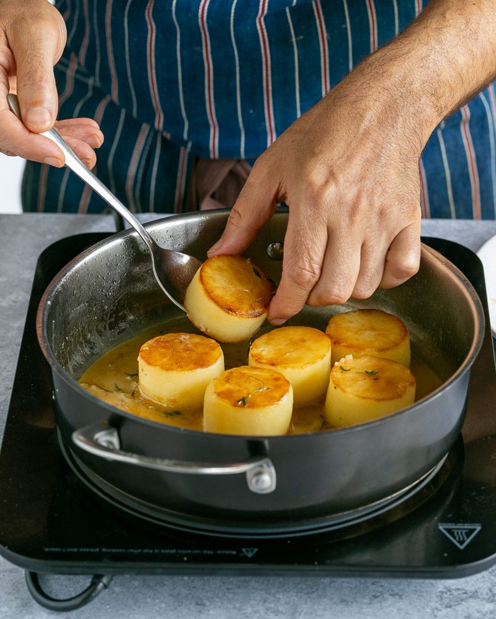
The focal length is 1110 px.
1. Would you say the metal spoon or the pan handle seen at (113,452) is farther from the camera?
The metal spoon.
2. The point at (221,410) closer than the point at (131,122)? (yes/no)
Yes.
3. Estimate the camera's range to the point at (334,163).
67.7 centimeters.
4. Please tell me the depth of the point at (426,292) as seen from the camera.
75.7 centimeters.
